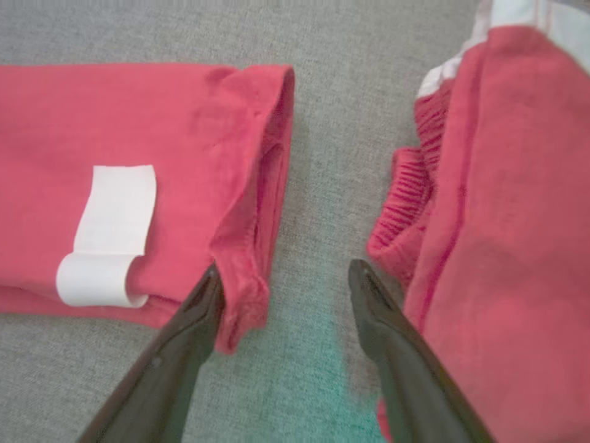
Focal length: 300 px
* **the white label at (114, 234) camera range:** 106 mm
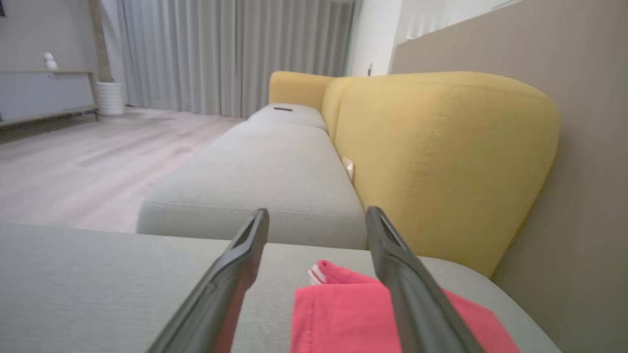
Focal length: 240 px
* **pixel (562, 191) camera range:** 459 mm
